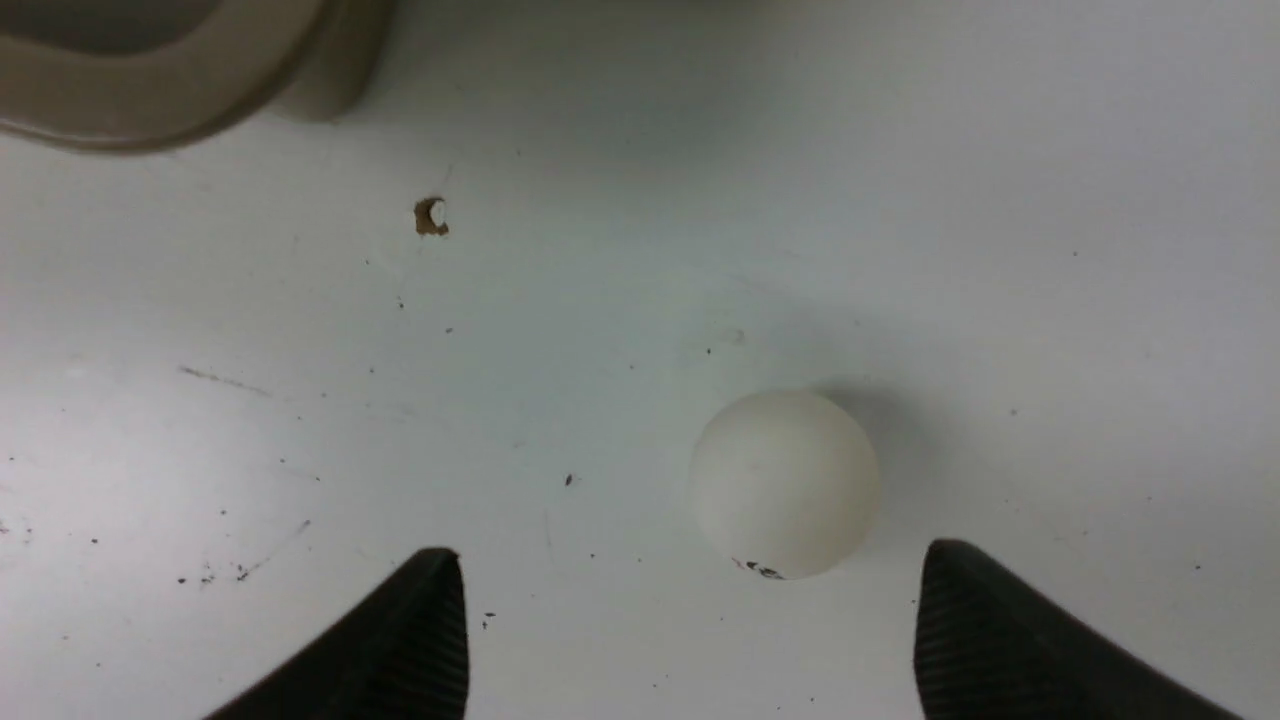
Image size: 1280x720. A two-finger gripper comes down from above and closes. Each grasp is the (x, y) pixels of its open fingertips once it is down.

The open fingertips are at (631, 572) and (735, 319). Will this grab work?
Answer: No

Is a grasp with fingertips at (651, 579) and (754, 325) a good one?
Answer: No

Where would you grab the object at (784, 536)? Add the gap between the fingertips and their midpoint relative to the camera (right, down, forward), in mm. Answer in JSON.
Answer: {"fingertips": [[735, 609], [824, 349]], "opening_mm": 64, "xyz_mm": [29, 24, 213]}

